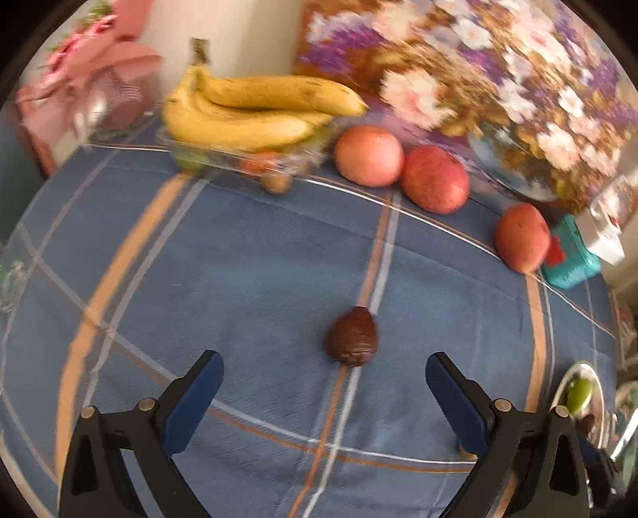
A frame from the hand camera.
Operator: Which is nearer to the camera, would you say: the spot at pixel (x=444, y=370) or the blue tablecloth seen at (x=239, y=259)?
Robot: the spot at pixel (x=444, y=370)
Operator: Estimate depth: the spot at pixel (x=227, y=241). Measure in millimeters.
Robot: 192mm
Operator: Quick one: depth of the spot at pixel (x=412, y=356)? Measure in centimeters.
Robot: 17.0cm
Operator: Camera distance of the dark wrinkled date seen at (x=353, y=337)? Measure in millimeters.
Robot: 147mm
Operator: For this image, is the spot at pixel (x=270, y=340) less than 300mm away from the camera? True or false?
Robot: true
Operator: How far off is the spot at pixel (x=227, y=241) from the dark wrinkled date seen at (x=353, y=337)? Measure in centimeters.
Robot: 12.7cm
